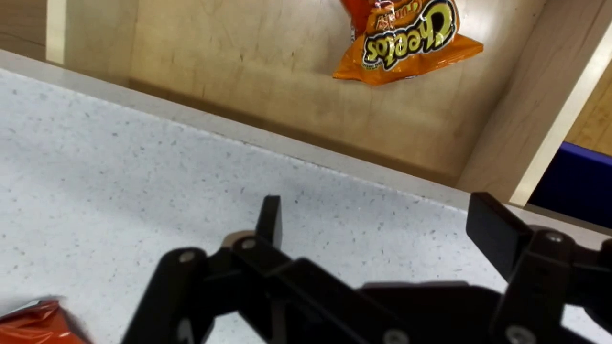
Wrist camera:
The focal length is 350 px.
[request] The pulled-out drawer at pixel (215, 62) to the blue bin at pixel (578, 187), how far in m?
[reply] 0.593 metres
[request] So how far away from us is the pulled-out drawer at pixel (215, 62) in this picture in m?
[reply] 0.332 metres
[request] Is the blue bin at pixel (578, 187) nearer to the camera than point (585, 33), or the other way round?
[reply] Point (585, 33)
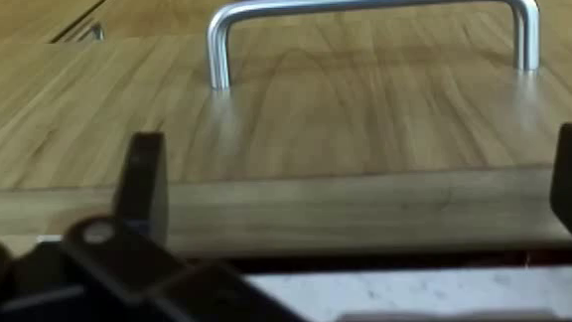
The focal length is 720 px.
[request] Point (414, 274) to point (246, 284), how far in m?
[reply] 0.092 metres
[request] So how far away from us is point (246, 284) in this picture in m?
[reply] 0.095 metres
[request] Is point (432, 286) nearer to the camera than point (40, 318), or the other way round?
[reply] Point (40, 318)
